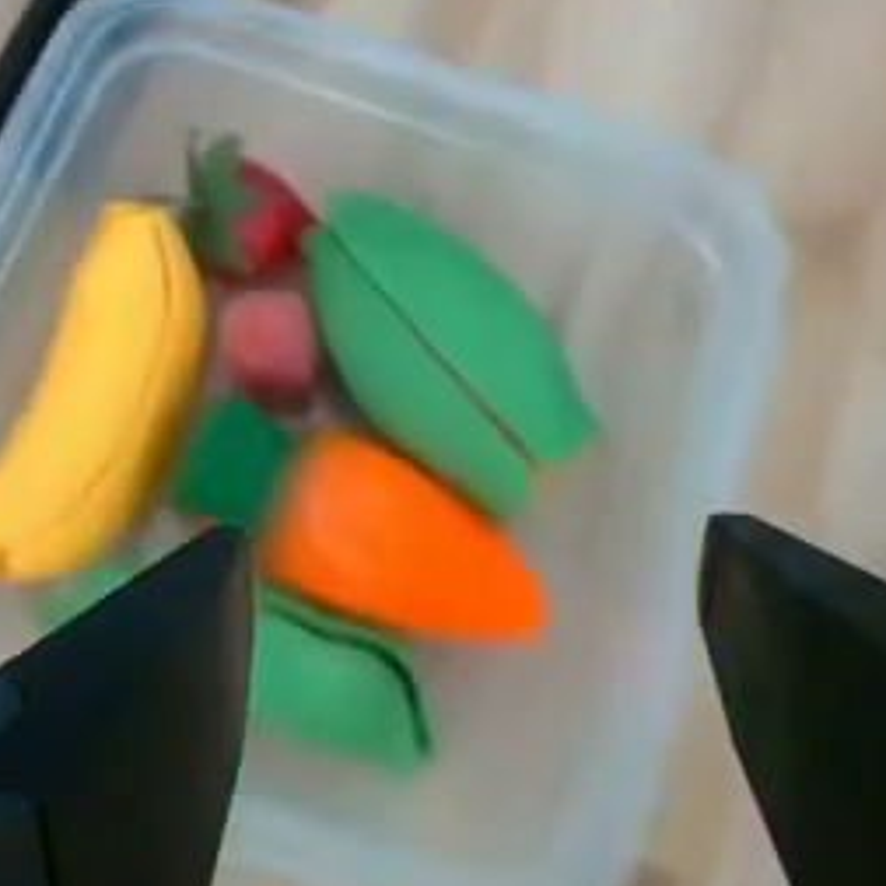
Q1. Which would survive longer if the image were gradually cropped from the right: the yellow banana or the tupperware?
A1. The yellow banana

Q2. To line the yellow banana up vertically with the tupperware in the picture, must the yellow banana slide to the left?
A2. No

